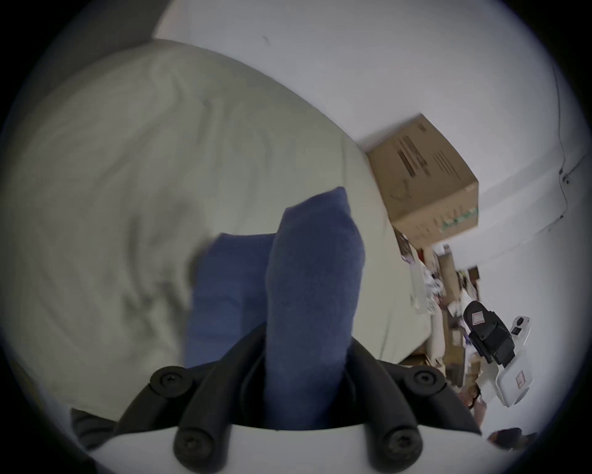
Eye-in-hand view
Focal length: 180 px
Prompt: Need to know the nearer one: the spot at (424,225) or the spot at (373,135).
Response: The spot at (424,225)

Prompt: How much larger is the depth of the spot at (397,136) than that of the spot at (265,152)? Report lengths in inches. Roughly is fine. Don't use digits.
Response: Twenty inches

Prompt: distance camera the spot at (338,382)
Report lengths in inches. Roughly is fine. Don't use digits.
Response: Two inches

Prompt: Looking at this photo, what's the depth of the spot at (274,230)? Report lengths in inches. Roughly is fine. Don't use digits.
Response: Twelve inches

